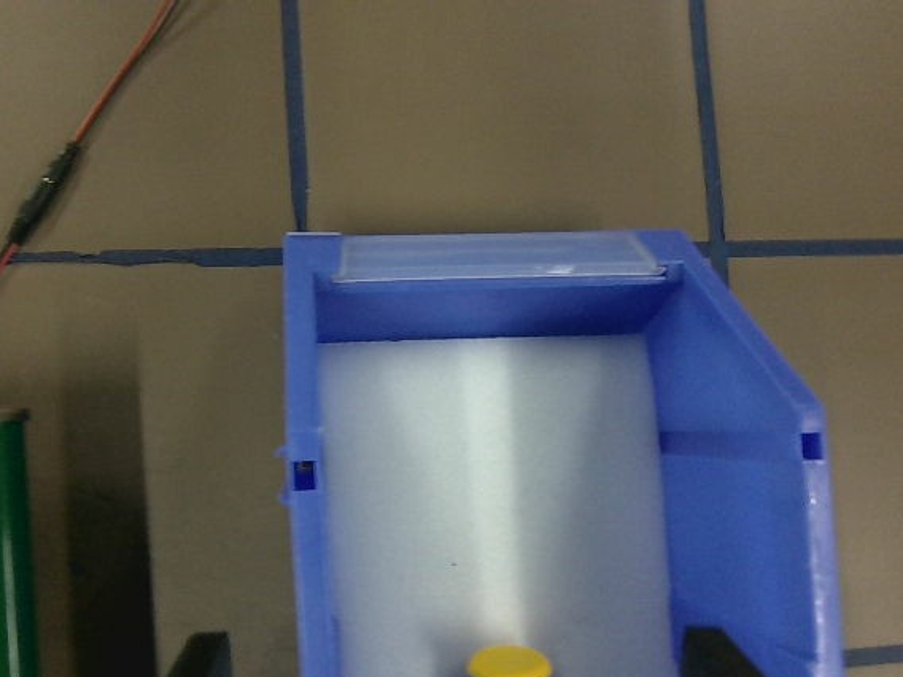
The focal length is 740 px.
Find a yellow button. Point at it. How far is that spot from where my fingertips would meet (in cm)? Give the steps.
Where the fingertips would meet: pixel (451, 647), depth ≈ 16.0 cm
Yellow button: pixel (506, 668), depth ≈ 34.4 cm
Ahead = object depth - fingertip depth = 34.4 - 16.0 = 18.4 cm
Right of the fingertips ≈ 3.9 cm
Down from the fingertips ≈ 7.6 cm
Distance = sqrt(ahead^2 + right^2 + down^2) = sqrt(18.4^2 + 3.9^2 + 7.6^2) = 20.3 cm
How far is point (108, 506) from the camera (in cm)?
38.2
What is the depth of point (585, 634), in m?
0.374
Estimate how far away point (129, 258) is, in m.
0.391
